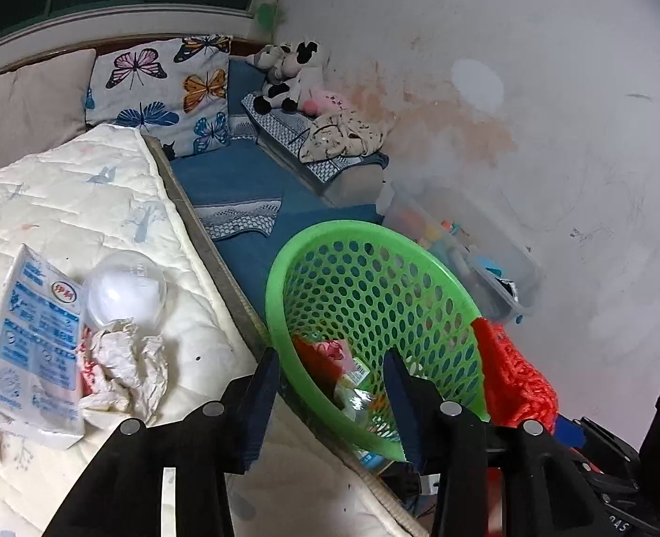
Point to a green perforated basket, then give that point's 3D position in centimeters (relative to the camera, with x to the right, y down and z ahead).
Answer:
(368, 245), at (4.8, -2.9, 35.8)

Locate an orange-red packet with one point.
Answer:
[317, 357]

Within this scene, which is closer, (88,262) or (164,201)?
(88,262)

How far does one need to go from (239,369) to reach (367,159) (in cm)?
87.1

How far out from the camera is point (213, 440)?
0.203 ft

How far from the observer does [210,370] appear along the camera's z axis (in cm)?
17.1

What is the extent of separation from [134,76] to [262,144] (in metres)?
0.636

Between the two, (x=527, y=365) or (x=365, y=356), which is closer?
(x=527, y=365)

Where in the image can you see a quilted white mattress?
[73,207]

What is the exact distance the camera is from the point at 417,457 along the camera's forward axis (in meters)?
0.068

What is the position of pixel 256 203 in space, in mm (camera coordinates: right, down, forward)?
(-217, -191, 822)

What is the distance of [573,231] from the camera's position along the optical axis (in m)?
0.585

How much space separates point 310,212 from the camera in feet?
2.928

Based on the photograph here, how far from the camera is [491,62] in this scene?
59.7 cm

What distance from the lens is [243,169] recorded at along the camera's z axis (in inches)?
38.34

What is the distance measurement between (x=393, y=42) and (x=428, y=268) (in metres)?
0.943

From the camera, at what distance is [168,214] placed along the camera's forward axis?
254 mm

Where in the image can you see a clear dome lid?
(127, 289)

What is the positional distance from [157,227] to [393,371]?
0.245 meters

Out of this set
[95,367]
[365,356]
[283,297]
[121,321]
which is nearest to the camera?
[95,367]

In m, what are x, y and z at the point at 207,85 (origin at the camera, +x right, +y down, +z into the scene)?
(-0.455, -0.690, 0.850)

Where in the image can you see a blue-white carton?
(35, 353)
